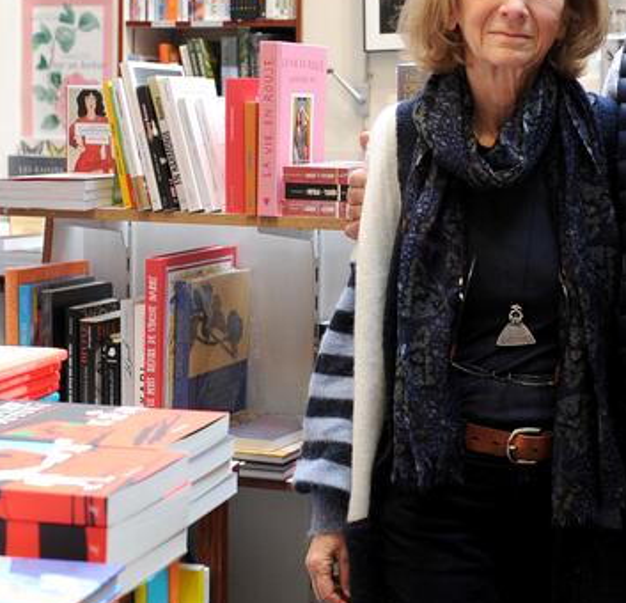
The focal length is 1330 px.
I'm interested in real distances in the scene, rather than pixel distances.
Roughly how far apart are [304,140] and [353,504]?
1200 mm

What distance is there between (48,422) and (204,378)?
62.3 inches

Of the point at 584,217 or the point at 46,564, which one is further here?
the point at 584,217

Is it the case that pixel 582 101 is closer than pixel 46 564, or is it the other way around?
pixel 46 564

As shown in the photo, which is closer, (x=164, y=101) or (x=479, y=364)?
(x=479, y=364)

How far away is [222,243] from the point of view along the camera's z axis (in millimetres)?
3046

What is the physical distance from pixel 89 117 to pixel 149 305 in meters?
0.53

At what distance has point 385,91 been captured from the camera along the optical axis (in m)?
4.51

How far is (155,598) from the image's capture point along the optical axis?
4.01 ft

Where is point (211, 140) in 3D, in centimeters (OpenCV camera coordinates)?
(-21, -33, 278)

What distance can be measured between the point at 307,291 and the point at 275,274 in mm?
90

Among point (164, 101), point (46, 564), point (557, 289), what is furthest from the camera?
point (164, 101)

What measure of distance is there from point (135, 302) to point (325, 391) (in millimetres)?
1152

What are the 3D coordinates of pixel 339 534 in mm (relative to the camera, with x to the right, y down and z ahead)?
(35, 301, 1757)

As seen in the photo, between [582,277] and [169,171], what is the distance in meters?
1.36

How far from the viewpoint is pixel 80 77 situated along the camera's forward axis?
16.7 ft

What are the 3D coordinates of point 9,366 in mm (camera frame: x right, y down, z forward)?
(-305, 64, 1380)

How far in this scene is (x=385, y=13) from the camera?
446 centimetres

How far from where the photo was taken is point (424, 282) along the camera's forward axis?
64.0 inches

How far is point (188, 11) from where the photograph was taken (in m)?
4.80

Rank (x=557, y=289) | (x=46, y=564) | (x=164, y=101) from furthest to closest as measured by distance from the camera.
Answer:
(x=164, y=101) → (x=557, y=289) → (x=46, y=564)

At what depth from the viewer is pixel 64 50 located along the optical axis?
16.6 ft

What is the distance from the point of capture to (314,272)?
291 centimetres
